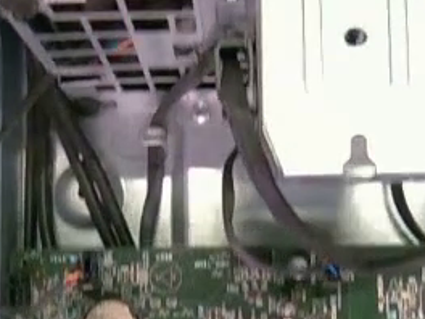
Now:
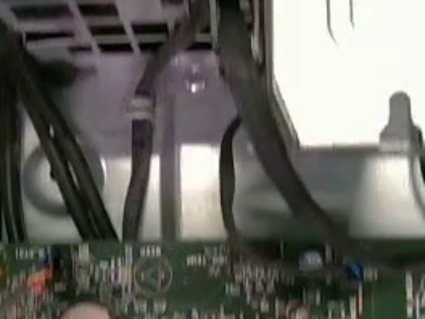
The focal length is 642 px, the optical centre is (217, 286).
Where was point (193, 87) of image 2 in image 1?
[200, 119]
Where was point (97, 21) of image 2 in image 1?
[121, 67]
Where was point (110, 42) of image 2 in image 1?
[130, 83]
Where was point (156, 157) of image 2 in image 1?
[168, 176]
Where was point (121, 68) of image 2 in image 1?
[139, 102]
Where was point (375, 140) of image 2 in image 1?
[340, 172]
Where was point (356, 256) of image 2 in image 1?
[335, 261]
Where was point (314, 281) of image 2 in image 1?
[301, 281]
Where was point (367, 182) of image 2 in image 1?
[348, 199]
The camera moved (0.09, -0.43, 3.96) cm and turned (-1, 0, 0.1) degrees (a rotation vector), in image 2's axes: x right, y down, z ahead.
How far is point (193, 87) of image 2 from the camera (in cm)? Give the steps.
Match in image 1: (200, 119)
Lens distortion: small
Corrected for the turn = (200, 119) rotated by (1, 0, -0.1) degrees = (200, 107)
Parallax in y = 107 - 87 = 20 px
Pixels from centre = 107 - 286 = -179 px
Depth = (focal length * move down - pixels from centre * move ahead) / parallax = (642 * (-0.43) - (-179) * 3.96) / 20 = (-276.06 - (-708.84)) / 20 = 432.78 / 20 = 21.6 cm
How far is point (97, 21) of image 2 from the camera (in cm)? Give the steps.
Match in image 1: (121, 67)
Lens distortion: small
Corrected for the turn = (121, 67) rotated by (1, 0, -0.1) degrees = (120, 55)
Parallax in y = 55 - 21 = 34 px
Pixels from centre = 55 - 286 = -231 px
Depth = (focal length * move down - pixels from centre * move ahead) / parallax = (642 * (-0.43) - (-231) * 3.96) / 34 = (-276.06 - (-914.76)) / 34 = 638.7 / 34 = 18.8 cm
